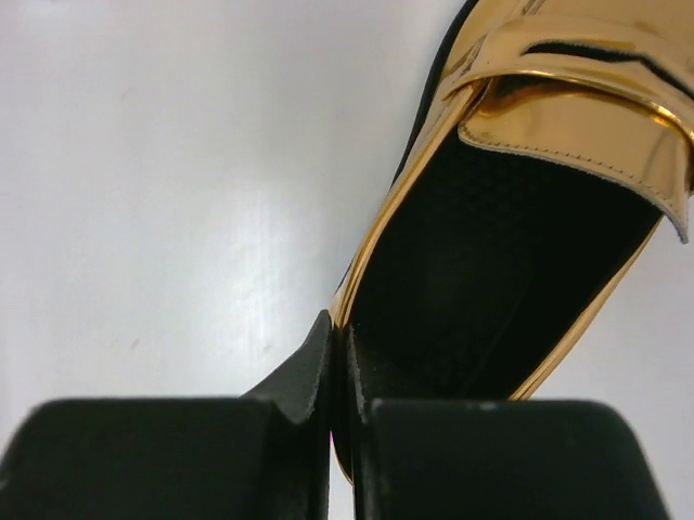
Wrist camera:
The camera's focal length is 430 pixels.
Compare the spot at pixel column 468, row 441 with the spot at pixel column 385, row 333: which one is closer to the camera?
=> The spot at pixel column 468, row 441
Compute the depth of the spot at pixel column 248, row 114 in camera coordinates. [mm] No need to be exact. Don't use digits.
=> Two hundred eleven millimetres
Can you estimate how far the spot at pixel column 248, row 114 is from the spot at pixel column 69, row 27? [mm] No need to be exact. Don't use digits.
=> One hundred three millimetres
Is the gap between the camera and the spot at pixel column 408, row 140 smaller than 110 millimetres? True or false?
=> False
What's the camera's distance to the spot at pixel column 280, row 191? [mm] No need to be exact. Don't use digits.
=> Two hundred seventeen millimetres
If I'm looking through this camera, how far away is the spot at pixel column 69, row 27? [mm] No need to be exact. Don't use digits.
=> Two hundred fourteen millimetres
Work out how far the spot at pixel column 483, row 270 is from the camera's viewpoint. [mm] No need to be exact. Don't use digits.
=> Two hundred seven millimetres
The spot at pixel column 408, row 140 from the spot at pixel column 483, row 270, distance? [mm] No need to be exact. Don't use digits.
=> Seventy-three millimetres
